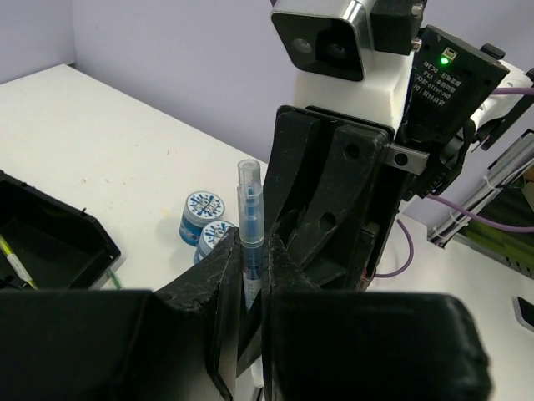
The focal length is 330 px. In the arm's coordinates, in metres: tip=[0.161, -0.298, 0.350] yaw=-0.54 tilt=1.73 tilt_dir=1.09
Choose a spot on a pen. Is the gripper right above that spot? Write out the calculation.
Pen: pixel (12, 258)
Where the gripper would land: below the image
Offset right in the image ≈ -0.242 m
Offset up in the image ≈ 0.168 m
Image right, in the arm's axes = (cos(yaw), sin(yaw)) = (cos(-0.54), sin(-0.54)) = (0.858, -0.514)
Image up, in the arm's axes = (-sin(yaw), cos(yaw)) = (0.514, 0.858)
Move = offset right × image right + offset up × image up = -0.242 × (0.858, -0.514) + 0.168 × (0.514, 0.858) = (-0.121, 0.269) m
New position = tip + move = (0.161, -0.298) + (-0.121, 0.269) = (0.040, -0.029) m
Length of the move = √((-0.121)² + 0.269²) = 0.295 m
Lined up (within 0.02 m)? 0.295 ≥ 0.02, so no
